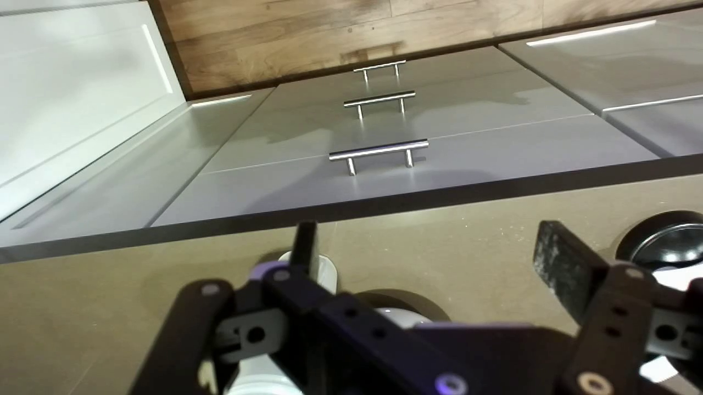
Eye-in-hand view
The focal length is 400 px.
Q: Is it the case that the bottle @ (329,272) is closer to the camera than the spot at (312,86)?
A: yes
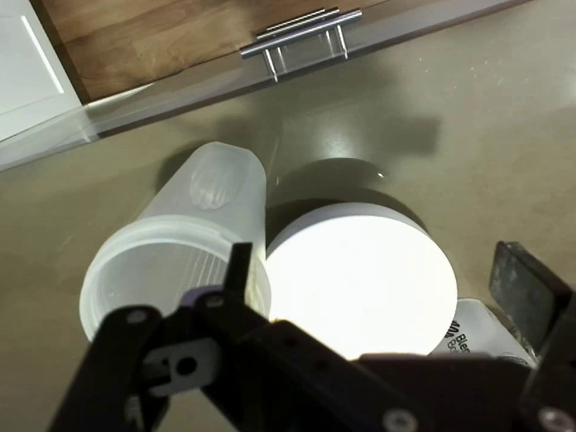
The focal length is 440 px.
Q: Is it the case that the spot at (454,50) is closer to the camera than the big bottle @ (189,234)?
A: no
